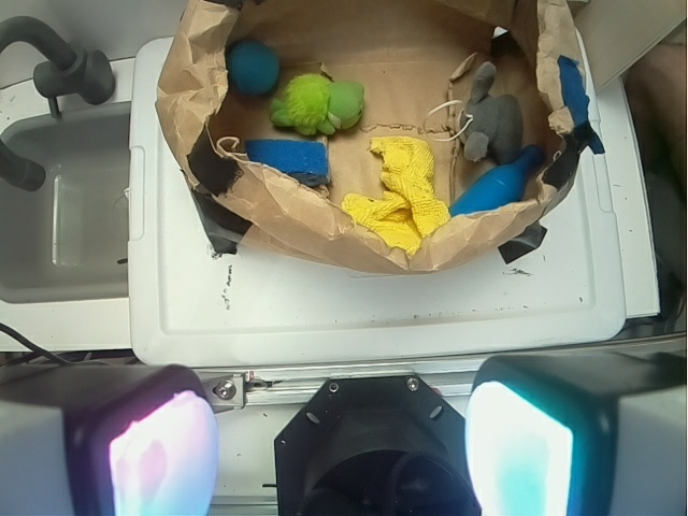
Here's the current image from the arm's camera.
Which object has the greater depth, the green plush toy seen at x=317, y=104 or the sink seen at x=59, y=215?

The more distant is the sink.

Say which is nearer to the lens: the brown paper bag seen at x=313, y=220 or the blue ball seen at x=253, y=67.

The brown paper bag is closest.

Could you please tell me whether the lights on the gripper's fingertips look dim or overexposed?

Overexposed

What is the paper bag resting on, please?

A white plastic lid or tray

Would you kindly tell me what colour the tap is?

The tap is dark grey.

